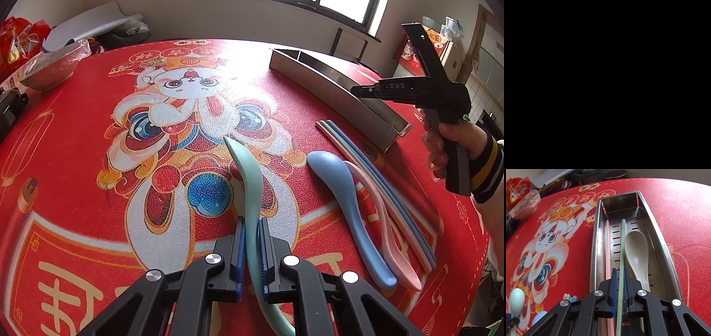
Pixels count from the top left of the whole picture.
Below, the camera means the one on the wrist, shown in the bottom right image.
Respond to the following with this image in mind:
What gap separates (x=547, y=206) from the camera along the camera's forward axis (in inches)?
16.83

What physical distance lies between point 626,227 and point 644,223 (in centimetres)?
3.9

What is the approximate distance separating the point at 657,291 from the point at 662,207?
192mm

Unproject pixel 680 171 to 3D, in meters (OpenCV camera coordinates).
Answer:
(0.675, -0.772, 0.661)

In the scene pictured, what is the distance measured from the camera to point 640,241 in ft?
0.53

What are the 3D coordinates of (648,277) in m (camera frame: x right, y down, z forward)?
(0.056, 0.036, 0.146)

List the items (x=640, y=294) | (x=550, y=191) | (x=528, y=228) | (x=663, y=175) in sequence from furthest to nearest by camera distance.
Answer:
(x=663, y=175)
(x=550, y=191)
(x=528, y=228)
(x=640, y=294)

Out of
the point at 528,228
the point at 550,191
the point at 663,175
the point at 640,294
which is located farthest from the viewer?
the point at 663,175

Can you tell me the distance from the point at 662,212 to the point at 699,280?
16.4 cm

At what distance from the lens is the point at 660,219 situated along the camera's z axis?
0.653ft

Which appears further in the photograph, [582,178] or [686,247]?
[582,178]

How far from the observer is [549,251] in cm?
23.7

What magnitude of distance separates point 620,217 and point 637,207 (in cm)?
4.9

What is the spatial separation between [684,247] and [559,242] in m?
0.26

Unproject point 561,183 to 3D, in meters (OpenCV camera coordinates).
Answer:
(-0.380, -0.517, 0.673)

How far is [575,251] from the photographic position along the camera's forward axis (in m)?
0.21

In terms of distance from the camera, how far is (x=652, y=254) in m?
0.16

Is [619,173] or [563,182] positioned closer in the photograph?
[563,182]

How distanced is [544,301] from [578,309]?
14.9 centimetres

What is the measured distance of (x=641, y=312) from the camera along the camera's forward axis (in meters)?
0.07

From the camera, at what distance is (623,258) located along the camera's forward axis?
17.0cm

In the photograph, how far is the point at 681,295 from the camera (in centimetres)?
8.6

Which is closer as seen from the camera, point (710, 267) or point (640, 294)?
point (640, 294)
